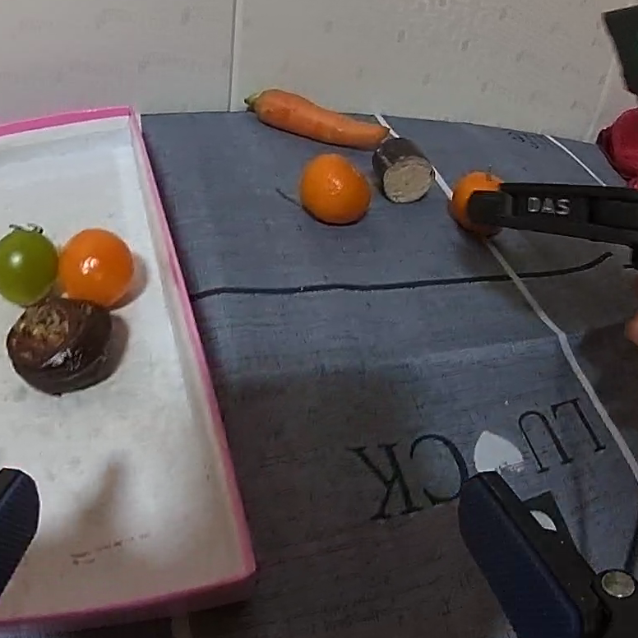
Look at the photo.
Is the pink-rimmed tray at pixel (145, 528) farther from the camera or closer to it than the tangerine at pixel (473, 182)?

Closer

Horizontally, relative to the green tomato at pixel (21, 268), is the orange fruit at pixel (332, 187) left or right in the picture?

Right

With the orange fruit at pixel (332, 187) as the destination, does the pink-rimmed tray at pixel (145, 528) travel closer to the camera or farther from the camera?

Farther

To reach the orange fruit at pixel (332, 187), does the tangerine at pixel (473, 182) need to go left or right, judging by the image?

Left

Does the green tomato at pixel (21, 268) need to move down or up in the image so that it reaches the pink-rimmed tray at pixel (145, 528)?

Down

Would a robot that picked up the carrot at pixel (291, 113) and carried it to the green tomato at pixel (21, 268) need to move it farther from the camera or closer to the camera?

Closer

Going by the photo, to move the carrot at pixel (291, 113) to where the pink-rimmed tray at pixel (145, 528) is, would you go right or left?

Left

